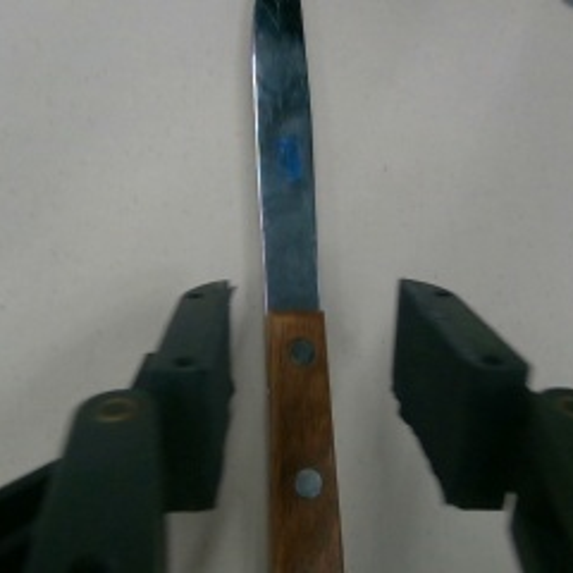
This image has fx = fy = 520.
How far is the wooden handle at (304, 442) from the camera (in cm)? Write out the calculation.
Physical size ≈ 1.1 cm
Edge pixels: (271, 443), (333, 442)
Size in pixels = √((333 - 271)² + (443 - 442)²) = 62 px
Depth = focal length × physical size / size in pixels = 520 × 1.1 / 62 = 9.2 cm
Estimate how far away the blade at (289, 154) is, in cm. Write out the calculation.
Physical size ≈ 1.3 cm
Edge pixels: (259, 156), (311, 153)
Size in pixels = √((311 - 259)² + (156 - 153)²) = 52 px
Depth = focal length × physical size / size in pixels = 520 × 1.3 / 52 = 13.0 cm
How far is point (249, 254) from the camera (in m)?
0.122
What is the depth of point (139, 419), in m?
0.066
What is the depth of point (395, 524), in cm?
11.9
